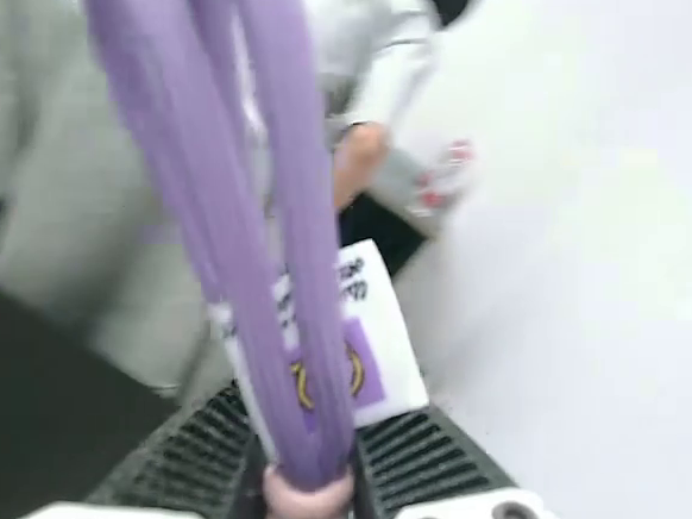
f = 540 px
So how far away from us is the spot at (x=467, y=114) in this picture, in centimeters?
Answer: 175.9 centimeters
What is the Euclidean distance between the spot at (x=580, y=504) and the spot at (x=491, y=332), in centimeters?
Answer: 45.0 centimeters
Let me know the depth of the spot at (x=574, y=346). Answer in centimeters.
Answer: 94.3 centimeters
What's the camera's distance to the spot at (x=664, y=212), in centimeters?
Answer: 91.9 centimeters
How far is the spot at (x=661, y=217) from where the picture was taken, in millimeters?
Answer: 918 millimeters
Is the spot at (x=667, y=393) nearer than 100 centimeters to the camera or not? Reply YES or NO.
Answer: YES
